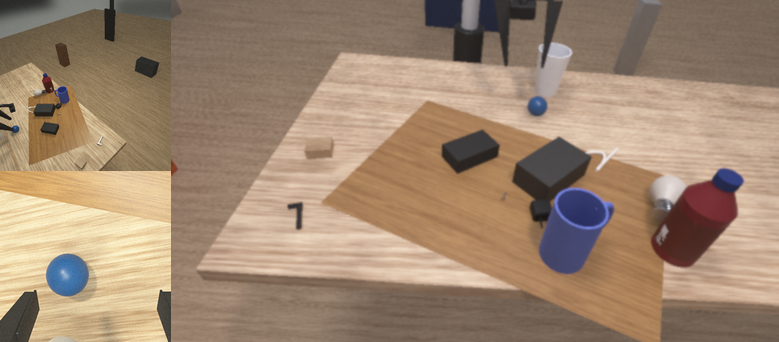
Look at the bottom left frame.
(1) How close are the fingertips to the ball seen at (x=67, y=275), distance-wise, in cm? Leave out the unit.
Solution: 8.0
